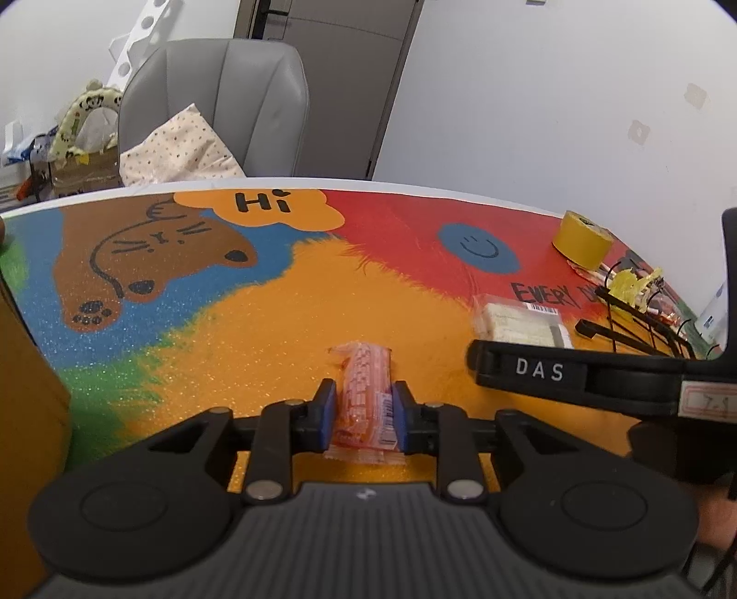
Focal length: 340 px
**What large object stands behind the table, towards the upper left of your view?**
A grey chair

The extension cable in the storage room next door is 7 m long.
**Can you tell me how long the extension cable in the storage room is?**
The extension cable in the storage room is 7 m long.

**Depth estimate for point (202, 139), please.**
About 0.670 m.

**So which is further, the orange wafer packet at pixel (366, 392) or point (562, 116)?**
Point (562, 116).

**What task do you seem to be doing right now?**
I seem to be grasping a small pinkish-orange packet on the painted table.

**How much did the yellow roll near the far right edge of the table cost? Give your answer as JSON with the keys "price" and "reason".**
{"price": null, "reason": "I can't tell the price from the photo."}

